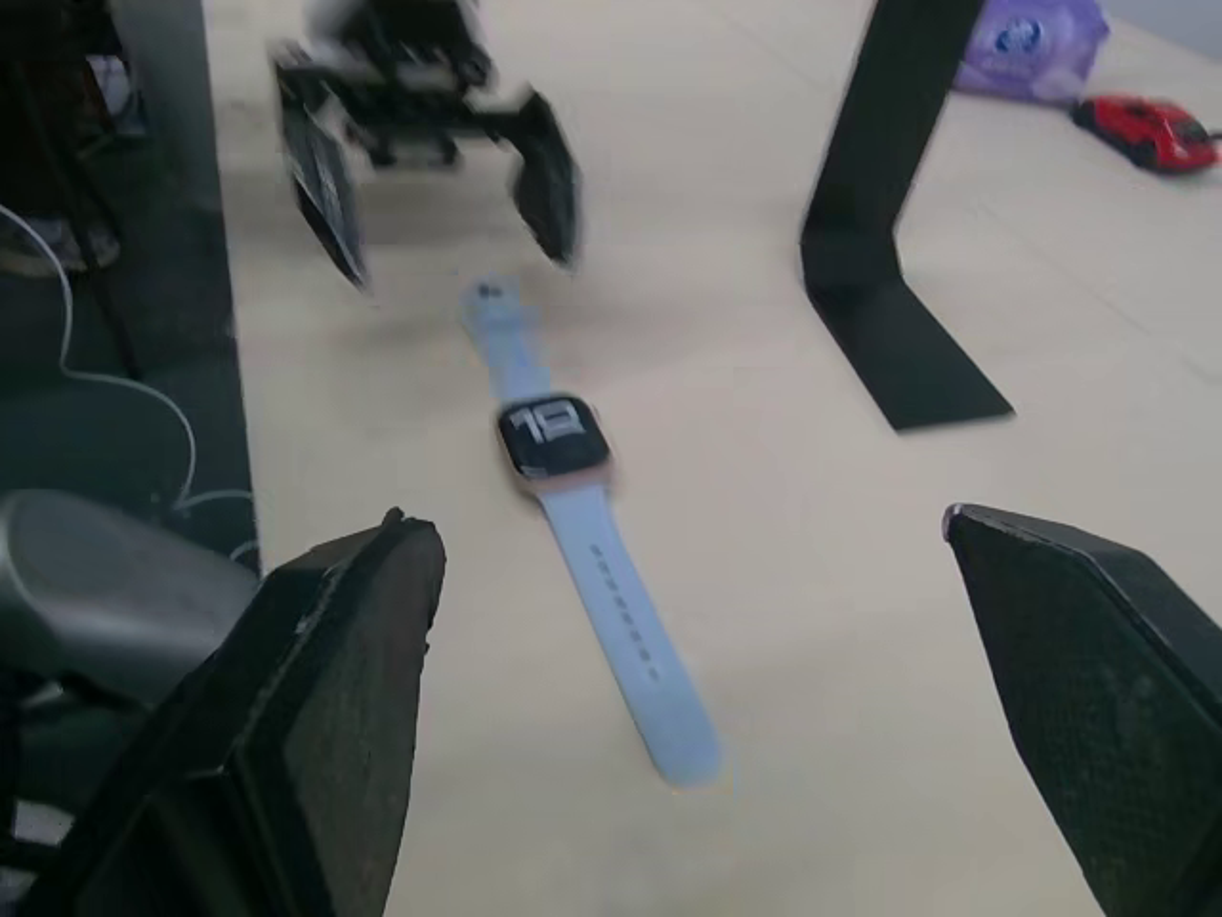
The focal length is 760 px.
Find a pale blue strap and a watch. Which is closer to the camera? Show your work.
Pale blue strap: pixel (659, 692), depth ≈ 20.7 cm
Watch: pixel (558, 449), depth ≈ 25.5 cm
Depths: 20.7 < 25.5
Answer: pale blue strap
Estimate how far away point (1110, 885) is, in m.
0.07
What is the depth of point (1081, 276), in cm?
38.1
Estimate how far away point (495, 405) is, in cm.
27.9
